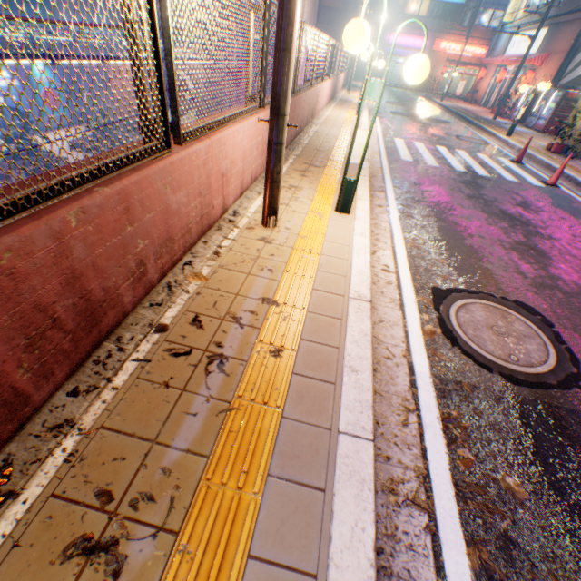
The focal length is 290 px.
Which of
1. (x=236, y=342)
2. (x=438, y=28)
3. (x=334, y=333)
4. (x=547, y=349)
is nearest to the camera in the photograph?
(x=236, y=342)

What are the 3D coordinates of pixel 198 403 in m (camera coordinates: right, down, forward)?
(-0.59, 0.73, 1.87)

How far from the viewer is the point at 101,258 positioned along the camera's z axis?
1.88 meters

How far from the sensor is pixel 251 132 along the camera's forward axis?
4.18 meters

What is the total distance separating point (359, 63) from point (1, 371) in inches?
1985

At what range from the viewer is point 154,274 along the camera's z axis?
2.54 meters

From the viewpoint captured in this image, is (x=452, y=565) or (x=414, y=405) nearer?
(x=452, y=565)

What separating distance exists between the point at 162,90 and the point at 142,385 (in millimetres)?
2017

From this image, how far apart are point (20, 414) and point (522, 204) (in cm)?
891

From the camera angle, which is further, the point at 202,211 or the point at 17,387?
the point at 202,211

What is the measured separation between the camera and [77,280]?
68.2 inches

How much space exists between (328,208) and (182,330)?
3105 millimetres

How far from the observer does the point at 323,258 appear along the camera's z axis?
134 inches

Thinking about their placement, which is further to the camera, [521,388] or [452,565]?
[521,388]

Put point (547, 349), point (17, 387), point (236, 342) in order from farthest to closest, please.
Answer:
point (547, 349)
point (236, 342)
point (17, 387)

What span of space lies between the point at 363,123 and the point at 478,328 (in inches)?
431

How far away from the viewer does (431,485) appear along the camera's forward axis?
188 centimetres

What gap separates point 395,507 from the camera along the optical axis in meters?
1.74

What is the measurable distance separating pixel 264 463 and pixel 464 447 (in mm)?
1481

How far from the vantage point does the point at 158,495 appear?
58.2 inches

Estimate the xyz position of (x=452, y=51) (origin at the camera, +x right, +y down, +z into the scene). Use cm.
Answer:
(2010, -2967, 3603)

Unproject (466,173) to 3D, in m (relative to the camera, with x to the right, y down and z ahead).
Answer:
(4.97, -3.30, 8.22)

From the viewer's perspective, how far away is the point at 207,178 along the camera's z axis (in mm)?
3119
